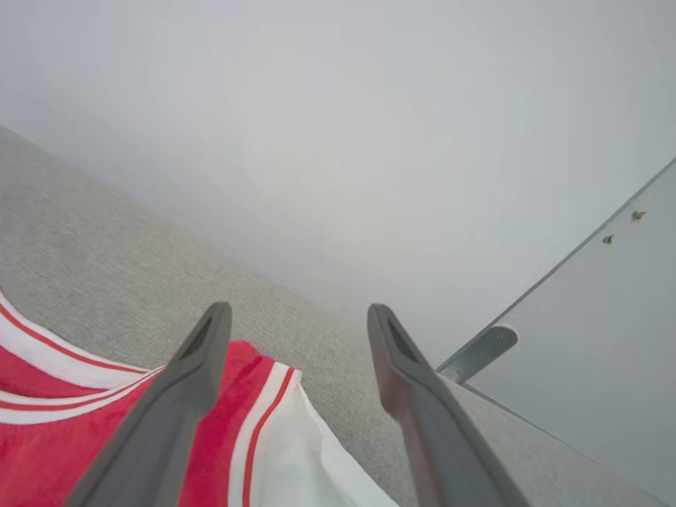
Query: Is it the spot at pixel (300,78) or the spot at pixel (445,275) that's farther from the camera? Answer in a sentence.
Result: It would be the spot at pixel (445,275).
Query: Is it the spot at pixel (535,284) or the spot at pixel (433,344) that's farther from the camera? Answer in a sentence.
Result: It would be the spot at pixel (433,344).
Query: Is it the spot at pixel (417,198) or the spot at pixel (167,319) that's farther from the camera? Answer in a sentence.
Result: It would be the spot at pixel (417,198).
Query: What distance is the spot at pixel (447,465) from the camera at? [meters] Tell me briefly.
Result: Approximately 0.061 m.
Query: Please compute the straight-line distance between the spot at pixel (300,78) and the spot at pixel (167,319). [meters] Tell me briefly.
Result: Somewhere around 0.296 m.
